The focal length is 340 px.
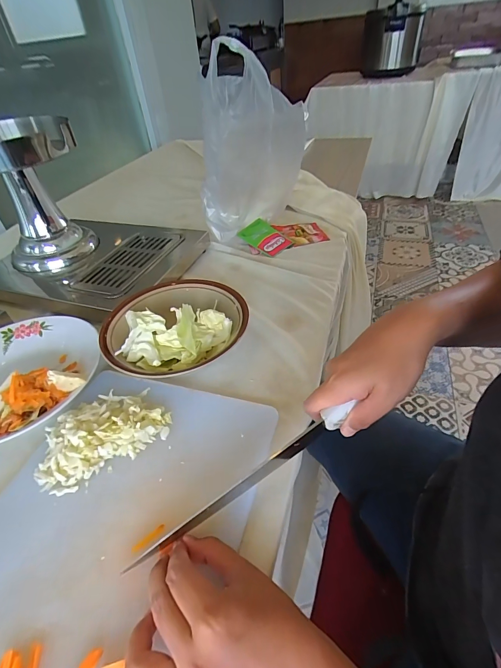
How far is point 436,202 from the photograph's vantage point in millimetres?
2411

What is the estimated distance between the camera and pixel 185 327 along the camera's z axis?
1.261 feet

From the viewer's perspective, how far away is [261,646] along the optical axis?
194 millimetres

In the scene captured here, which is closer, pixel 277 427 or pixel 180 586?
pixel 180 586

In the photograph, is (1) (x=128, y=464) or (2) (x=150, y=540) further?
(1) (x=128, y=464)

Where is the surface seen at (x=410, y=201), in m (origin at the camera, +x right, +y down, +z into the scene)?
(1.161, -0.963, 2.444)

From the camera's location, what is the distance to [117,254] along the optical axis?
587mm

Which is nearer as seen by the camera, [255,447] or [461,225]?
[255,447]

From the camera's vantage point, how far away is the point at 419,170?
93.23 inches

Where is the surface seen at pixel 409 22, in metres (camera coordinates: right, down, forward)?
(0.975, -1.908, 2.058)

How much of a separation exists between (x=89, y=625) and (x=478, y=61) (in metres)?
3.015

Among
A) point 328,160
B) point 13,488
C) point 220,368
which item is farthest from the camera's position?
point 328,160

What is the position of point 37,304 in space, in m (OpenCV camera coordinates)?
(-0.337, -0.047, 0.532)

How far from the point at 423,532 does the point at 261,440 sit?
8.12 inches

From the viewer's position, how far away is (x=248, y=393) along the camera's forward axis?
0.385m

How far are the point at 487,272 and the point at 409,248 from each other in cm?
181.8

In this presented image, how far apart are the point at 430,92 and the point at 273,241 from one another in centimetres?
225.4

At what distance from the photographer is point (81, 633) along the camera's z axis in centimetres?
23.2

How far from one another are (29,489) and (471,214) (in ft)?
8.974

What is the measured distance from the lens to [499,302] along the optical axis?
12.63 inches

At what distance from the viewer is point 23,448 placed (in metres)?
0.352

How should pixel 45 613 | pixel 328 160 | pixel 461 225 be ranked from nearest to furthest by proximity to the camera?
pixel 45 613 < pixel 328 160 < pixel 461 225

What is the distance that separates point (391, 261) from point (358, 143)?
913 mm
